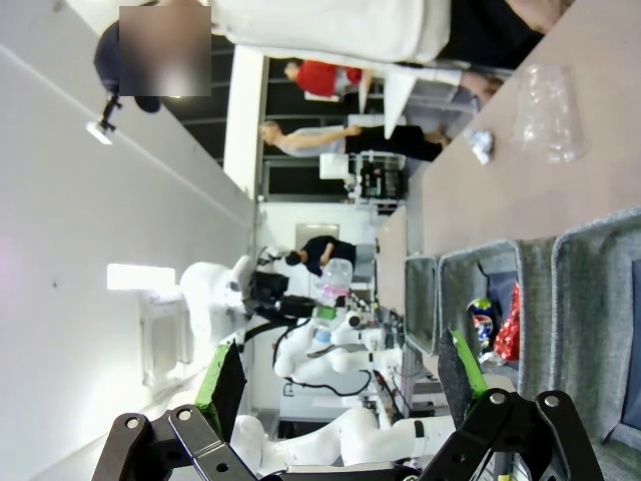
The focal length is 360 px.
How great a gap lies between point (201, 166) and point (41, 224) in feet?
8.252

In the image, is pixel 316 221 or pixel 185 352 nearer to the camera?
pixel 185 352

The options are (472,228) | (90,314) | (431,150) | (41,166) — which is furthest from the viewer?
(431,150)

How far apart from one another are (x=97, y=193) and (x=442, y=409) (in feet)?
8.279

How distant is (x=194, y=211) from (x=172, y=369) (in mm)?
1649

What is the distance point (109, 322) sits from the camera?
2159 mm

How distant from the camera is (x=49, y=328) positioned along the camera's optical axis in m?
1.567

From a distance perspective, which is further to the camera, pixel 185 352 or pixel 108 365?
pixel 185 352

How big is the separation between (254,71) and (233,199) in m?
2.753

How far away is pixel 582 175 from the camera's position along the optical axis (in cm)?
35.0

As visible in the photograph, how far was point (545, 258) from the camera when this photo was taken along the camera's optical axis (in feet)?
1.235

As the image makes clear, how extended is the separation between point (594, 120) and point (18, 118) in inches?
83.47

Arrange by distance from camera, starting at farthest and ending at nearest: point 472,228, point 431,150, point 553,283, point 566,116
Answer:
point 431,150 → point 472,228 → point 566,116 → point 553,283

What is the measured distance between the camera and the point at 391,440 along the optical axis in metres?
0.836

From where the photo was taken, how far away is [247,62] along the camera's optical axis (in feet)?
20.382

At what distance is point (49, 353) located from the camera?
5.040 feet

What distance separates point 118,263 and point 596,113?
2.645m

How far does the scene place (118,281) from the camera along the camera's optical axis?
230.5cm

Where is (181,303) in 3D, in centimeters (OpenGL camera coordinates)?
(-132.0, -52.0, -335.0)

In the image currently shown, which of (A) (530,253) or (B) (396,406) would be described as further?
(B) (396,406)

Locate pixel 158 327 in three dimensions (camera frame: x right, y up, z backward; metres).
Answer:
(-1.345, -0.655, -2.844)

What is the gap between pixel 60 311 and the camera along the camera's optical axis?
1.670 meters

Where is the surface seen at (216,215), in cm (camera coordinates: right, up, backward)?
(-126.8, 41.3, -443.8)
